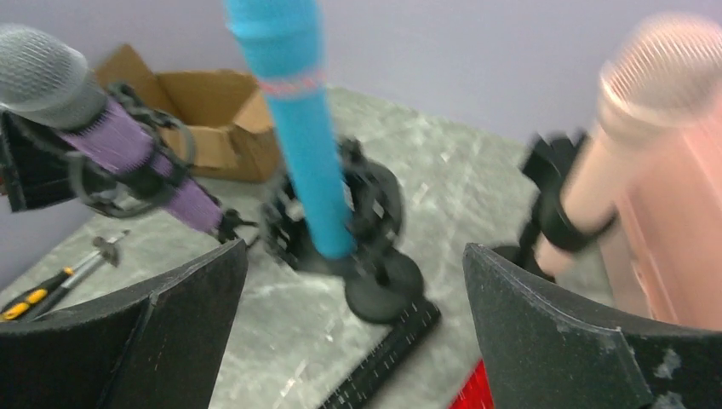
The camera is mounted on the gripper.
> Which is at a greater distance from the camera, the spot at pixel (x=394, y=198) or the spot at pixel (x=455, y=290)?
The spot at pixel (x=455, y=290).
> So how far away from us is the spot at pixel (x=88, y=229) in this picture in m?
0.654 m.
> From the camera, how far is the spot at pixel (x=626, y=141) in m?
0.203 m.
> Judging by depth only, is the spot at pixel (x=576, y=176) nearer to the viewer than the spot at pixel (x=503, y=27)?
Yes.
